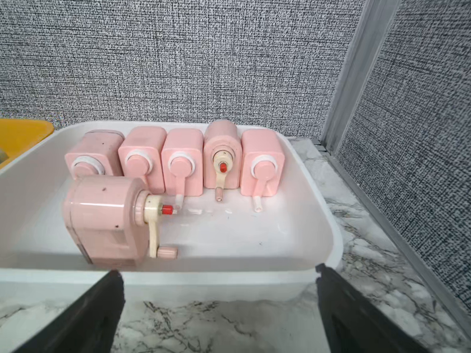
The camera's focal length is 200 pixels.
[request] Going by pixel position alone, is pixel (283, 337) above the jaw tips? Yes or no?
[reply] No.
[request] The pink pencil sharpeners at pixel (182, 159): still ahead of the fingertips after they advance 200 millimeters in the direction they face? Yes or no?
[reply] No.
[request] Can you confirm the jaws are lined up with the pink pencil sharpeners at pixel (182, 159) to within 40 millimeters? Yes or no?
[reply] No.
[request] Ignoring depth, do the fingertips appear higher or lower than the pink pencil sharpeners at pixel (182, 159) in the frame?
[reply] Lower.
